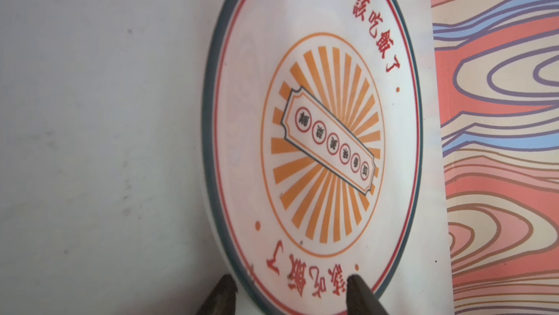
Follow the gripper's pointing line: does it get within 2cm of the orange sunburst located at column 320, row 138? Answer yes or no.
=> No
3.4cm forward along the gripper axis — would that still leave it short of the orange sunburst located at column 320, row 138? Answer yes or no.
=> Yes
